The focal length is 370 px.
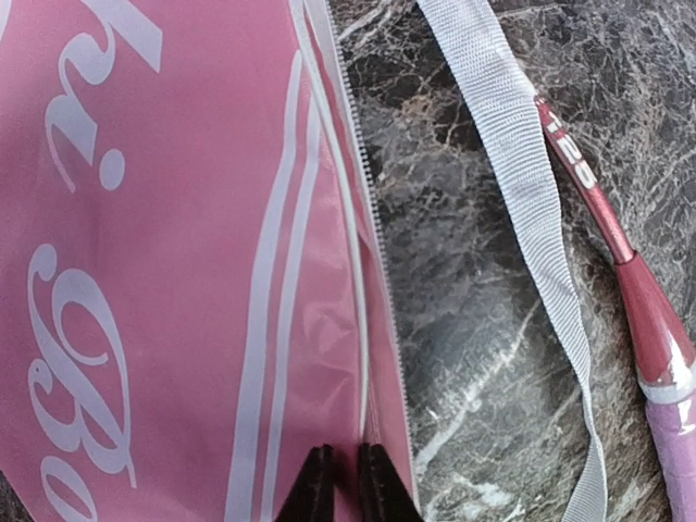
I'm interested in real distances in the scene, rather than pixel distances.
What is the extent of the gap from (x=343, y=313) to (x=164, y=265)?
5.2 cm

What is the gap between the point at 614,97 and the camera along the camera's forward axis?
9.7cm

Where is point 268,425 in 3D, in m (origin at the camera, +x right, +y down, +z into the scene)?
(-0.020, 0.047, 0.100)

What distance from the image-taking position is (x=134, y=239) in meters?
0.095

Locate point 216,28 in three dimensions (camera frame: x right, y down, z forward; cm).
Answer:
(-3.7, -7.1, 9.4)

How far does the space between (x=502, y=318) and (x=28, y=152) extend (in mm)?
162

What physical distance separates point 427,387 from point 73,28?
0.551 ft

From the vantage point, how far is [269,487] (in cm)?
9.9

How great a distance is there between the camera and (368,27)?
3.81 inches

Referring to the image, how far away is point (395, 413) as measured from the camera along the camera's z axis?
99mm

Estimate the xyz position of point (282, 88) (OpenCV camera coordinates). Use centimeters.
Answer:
(-1.6, -4.8, 9.6)

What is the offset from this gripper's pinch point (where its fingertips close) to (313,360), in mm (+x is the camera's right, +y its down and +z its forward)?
(-9, -27, 7)

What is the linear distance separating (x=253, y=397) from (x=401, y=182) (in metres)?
0.073

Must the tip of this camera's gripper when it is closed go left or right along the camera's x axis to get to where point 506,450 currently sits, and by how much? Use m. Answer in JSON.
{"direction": "right", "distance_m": 0.052}

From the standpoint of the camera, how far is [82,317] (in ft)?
0.313

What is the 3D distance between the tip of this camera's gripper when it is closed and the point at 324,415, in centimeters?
1.4

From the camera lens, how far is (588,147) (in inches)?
3.85

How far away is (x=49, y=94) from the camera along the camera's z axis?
9.1cm

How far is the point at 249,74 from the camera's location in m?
0.096

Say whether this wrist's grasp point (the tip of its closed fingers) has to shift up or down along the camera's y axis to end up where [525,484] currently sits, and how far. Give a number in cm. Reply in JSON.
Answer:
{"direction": "down", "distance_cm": 2.3}

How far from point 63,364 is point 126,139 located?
0.075 meters

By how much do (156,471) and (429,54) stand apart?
0.155 metres
